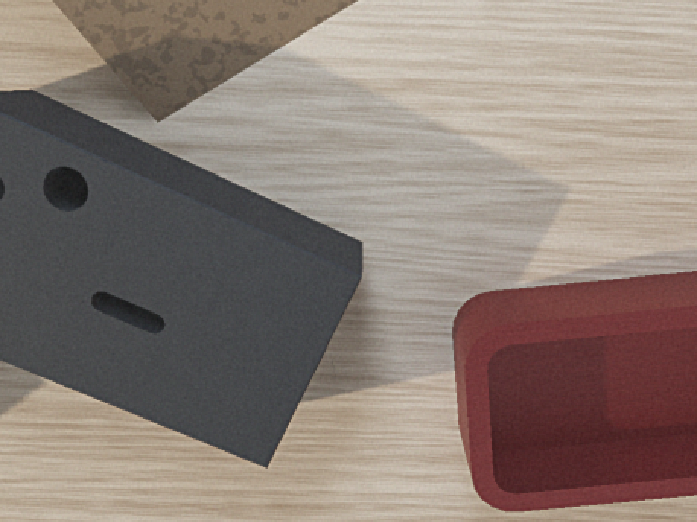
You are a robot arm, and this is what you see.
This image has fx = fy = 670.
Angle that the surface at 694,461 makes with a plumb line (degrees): 0
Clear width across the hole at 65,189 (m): 0.01
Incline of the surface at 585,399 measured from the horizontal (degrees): 0
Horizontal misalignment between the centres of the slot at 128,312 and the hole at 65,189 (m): 0.03
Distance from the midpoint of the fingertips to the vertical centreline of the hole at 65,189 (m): 0.08
